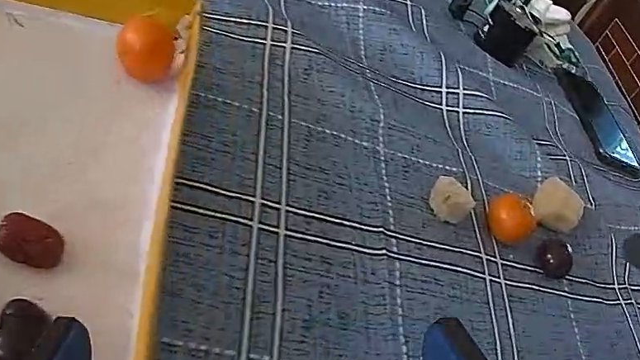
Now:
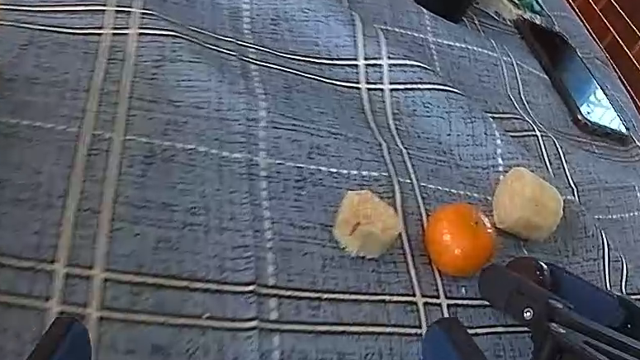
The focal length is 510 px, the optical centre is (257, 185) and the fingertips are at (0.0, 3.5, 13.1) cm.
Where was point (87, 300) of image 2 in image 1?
[277, 223]
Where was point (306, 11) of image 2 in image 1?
[406, 47]
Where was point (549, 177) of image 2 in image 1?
[575, 189]
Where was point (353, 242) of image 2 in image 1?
[442, 211]
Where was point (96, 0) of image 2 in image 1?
[257, 17]
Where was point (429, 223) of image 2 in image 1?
[490, 206]
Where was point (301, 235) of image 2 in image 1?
[409, 202]
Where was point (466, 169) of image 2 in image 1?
[514, 176]
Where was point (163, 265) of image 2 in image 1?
[324, 207]
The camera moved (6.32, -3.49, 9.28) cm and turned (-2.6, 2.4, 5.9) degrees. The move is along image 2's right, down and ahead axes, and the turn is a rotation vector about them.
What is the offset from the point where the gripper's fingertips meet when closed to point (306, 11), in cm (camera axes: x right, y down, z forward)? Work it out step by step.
In image 1: (406, 47)
Lens distortion: too large to triangulate
Estimated depth ≈ 31.1 cm
Right of the camera ≈ 3.1 cm
Down from the camera ≈ -11.1 cm
Offset = (right, down, depth) - fingertips = (3.1, -11.1, 31.1) - (0.0, 3.5, 13.1) = (3.1, -14.6, 18.0) cm
Would closing now pinch that exact spot? no
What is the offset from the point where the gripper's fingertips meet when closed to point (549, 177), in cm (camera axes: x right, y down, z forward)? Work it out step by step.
In image 1: (575, 189)
Lens distortion: too large to triangulate
Estimated depth ≈ 28.8 cm
Right of the camera ≈ 18.7 cm
Down from the camera ≈ -0.5 cm
Offset = (right, down, depth) - fingertips = (18.7, -0.5, 28.8) - (0.0, 3.5, 13.1) = (18.7, -4.0, 15.7) cm
Would closing now pinch that exact spot? no
